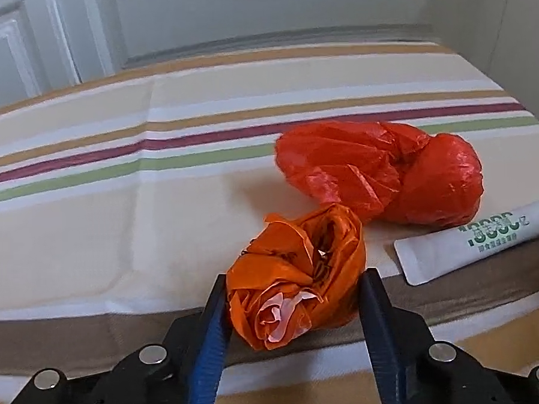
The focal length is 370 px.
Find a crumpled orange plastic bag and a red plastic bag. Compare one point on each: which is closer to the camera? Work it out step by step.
Crumpled orange plastic bag: at (291, 252), depth: about 10.8 cm
Red plastic bag: at (387, 174), depth: about 16.0 cm
Comparison: 10.8 < 16.0
Closer to the camera: crumpled orange plastic bag
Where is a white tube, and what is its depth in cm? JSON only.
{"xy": [476, 238], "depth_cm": 15.8}
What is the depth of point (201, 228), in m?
0.175
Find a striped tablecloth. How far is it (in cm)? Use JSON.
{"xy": [50, 210], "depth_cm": 18.1}
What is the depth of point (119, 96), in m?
0.267
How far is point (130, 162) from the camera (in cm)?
20.9
